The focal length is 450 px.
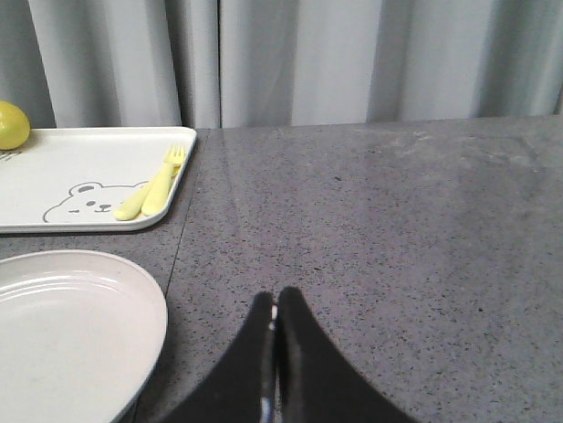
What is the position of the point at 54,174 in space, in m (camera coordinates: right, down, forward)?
(-0.277, -0.045, 0.546)

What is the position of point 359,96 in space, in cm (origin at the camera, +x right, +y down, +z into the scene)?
(11.8, -17.5, 68.2)

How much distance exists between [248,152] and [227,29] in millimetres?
169

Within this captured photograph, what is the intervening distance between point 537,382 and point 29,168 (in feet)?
1.880

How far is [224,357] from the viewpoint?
82 millimetres

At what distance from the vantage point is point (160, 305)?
0.312 meters

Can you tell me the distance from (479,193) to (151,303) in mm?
363

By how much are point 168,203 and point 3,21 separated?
0.399 m

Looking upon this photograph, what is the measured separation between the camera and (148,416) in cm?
27.0

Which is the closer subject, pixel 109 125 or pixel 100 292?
pixel 100 292

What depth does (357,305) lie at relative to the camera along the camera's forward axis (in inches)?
13.59

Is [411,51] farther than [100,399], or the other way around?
[411,51]

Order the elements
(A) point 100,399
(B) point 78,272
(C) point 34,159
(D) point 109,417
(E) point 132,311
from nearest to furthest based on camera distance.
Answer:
(D) point 109,417 → (A) point 100,399 → (E) point 132,311 → (B) point 78,272 → (C) point 34,159

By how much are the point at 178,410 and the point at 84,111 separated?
689 mm

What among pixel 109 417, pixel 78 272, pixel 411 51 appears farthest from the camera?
pixel 411 51

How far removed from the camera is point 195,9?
23.36 inches

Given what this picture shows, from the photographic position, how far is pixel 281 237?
42.4 cm

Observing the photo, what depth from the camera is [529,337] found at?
31.6cm

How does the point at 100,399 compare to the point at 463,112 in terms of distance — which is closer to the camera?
the point at 100,399

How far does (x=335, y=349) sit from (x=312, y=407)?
2.0 cm

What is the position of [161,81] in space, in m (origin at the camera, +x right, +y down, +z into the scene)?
(-0.173, -0.187, 0.645)

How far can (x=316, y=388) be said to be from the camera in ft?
0.234

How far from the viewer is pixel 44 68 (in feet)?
2.077
